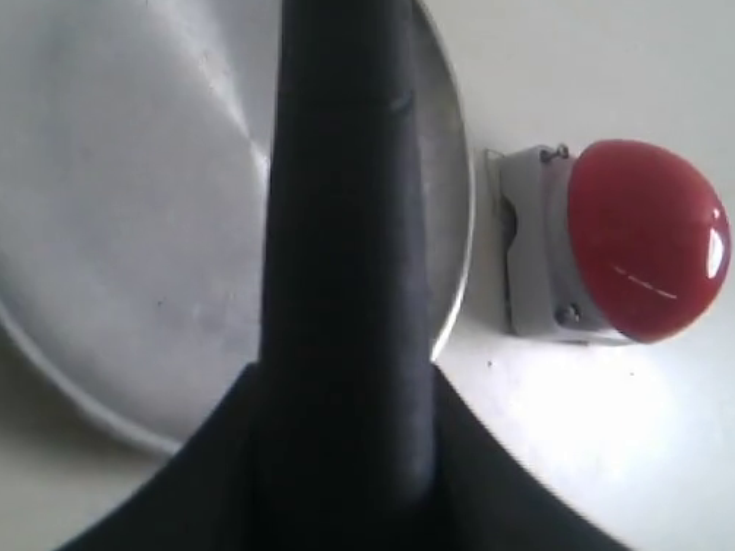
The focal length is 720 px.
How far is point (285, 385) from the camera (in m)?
0.077
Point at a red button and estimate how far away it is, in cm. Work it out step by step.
Location: (649, 222)
Edge pixels: (649, 145), (649, 341)
Size in pixels = 341 - 145 = 196 px
Real size: about 8.3 cm
Depth = focal length * real size / size in pixels = 720 * 8.3 / 196 = 30.5 cm
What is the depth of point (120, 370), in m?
0.190
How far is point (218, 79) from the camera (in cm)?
23.6
